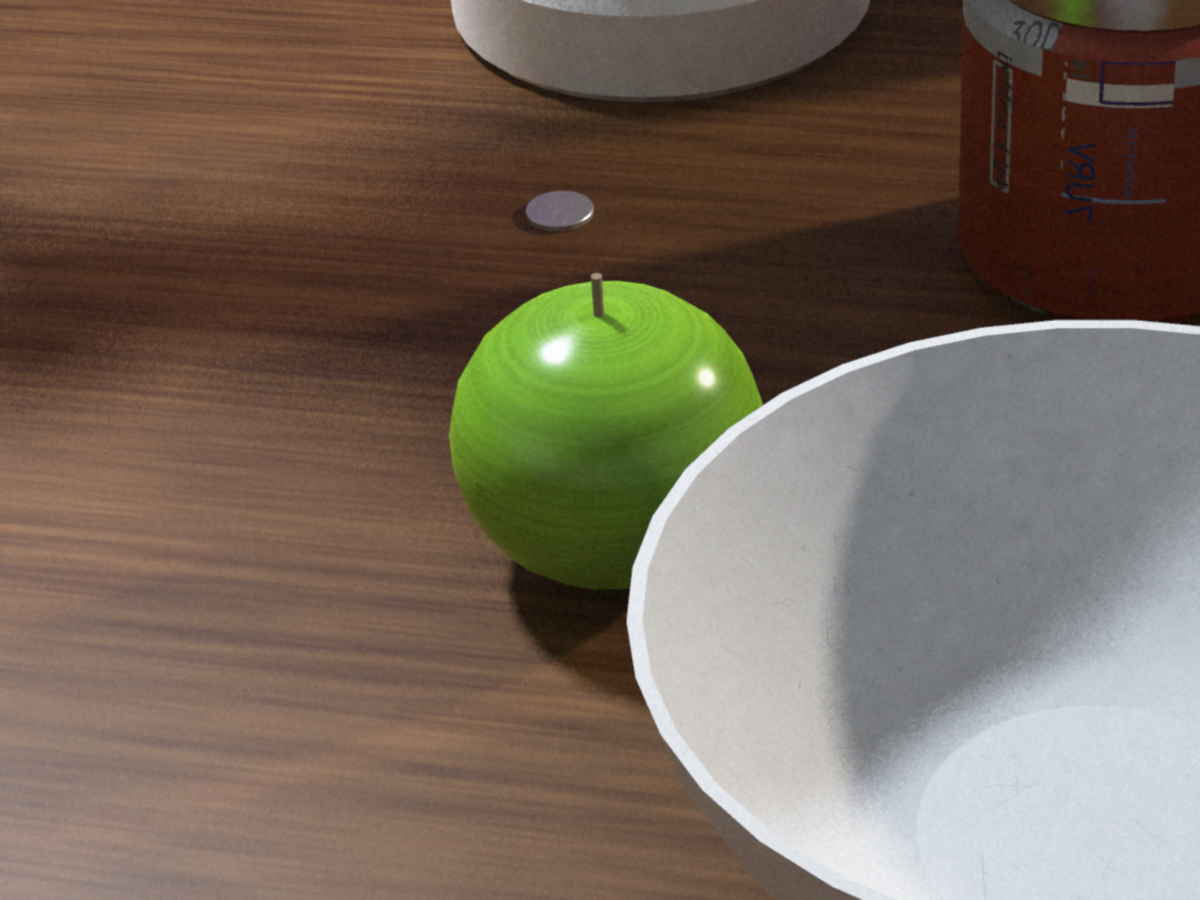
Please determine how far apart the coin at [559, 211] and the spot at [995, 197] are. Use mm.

Around 132 mm, point to point.

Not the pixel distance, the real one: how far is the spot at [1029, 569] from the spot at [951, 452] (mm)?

Estimated: 32 mm.

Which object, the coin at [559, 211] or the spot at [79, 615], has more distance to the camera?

The coin at [559, 211] is the farther one.

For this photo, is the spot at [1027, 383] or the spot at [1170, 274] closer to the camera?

The spot at [1027, 383] is closer.

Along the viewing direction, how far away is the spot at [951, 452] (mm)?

It's roughly 620 mm from the lens.

